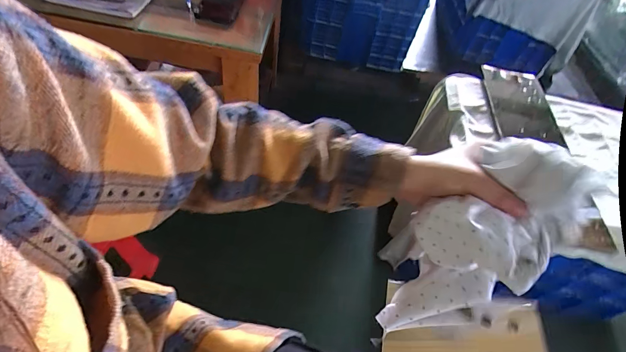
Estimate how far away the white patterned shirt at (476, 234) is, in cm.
33.5
